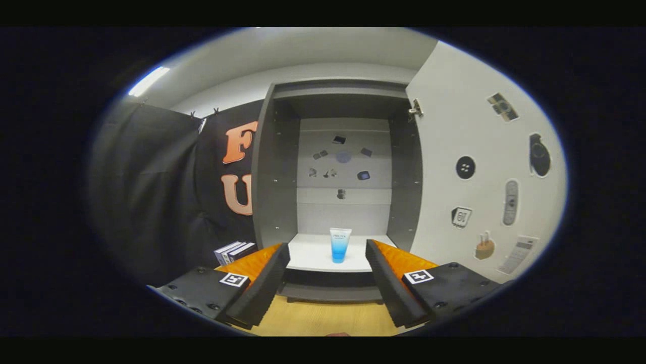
- the surface at column 272, row 222 to the surface at column 388, row 188 straight line: 0.434 m
- the surface at column 248, row 297 range from camera: 0.061 m
- the white shelf at pixel column 313, row 258 z distance from camera: 0.424 m
